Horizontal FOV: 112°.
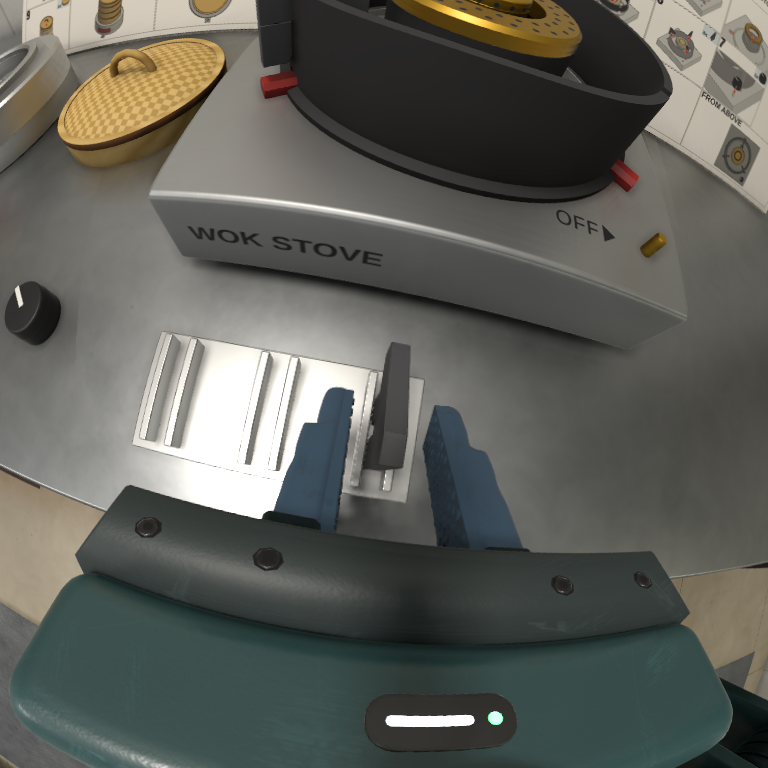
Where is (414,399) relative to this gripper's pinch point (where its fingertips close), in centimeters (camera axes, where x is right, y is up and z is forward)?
(1.5, 0.5, 6.5)

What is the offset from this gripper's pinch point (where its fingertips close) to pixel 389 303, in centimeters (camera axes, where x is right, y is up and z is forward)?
(0.1, 6.2, 8.1)

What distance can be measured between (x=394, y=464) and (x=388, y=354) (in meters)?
0.06

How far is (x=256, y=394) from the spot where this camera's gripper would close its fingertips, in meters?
0.08

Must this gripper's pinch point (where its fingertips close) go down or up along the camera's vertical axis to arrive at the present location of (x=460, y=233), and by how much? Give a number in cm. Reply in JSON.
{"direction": "up", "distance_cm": 8.1}

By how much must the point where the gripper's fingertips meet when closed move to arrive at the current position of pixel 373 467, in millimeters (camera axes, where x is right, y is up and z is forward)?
(-7, -22, 14)

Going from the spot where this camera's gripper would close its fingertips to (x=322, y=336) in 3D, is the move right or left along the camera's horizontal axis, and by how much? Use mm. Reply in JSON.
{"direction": "left", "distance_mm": 38}

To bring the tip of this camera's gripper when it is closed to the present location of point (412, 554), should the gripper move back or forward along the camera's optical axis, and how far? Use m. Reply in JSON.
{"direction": "back", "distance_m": 0.090}

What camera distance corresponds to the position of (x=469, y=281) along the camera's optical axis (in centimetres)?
19.6

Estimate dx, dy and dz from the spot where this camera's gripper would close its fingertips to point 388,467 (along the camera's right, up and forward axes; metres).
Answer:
(-0.001, -0.017, -0.010)

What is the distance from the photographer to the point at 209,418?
200 millimetres

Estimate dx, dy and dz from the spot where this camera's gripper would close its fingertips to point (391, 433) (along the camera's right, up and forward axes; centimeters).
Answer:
(0.0, -0.4, -1.4)

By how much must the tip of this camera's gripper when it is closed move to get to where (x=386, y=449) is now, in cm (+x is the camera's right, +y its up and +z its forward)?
(-0.1, -0.9, -1.6)

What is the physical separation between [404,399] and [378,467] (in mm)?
30

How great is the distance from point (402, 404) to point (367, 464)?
1.79 inches

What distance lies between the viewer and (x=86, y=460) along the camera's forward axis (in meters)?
0.19

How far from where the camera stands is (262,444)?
0.660 feet

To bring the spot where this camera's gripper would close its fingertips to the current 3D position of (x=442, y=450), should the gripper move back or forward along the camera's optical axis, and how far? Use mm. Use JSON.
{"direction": "back", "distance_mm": 28}

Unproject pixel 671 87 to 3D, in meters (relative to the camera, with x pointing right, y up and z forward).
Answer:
(0.158, 0.163, 0.131)

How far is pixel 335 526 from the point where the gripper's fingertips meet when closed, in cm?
7.0
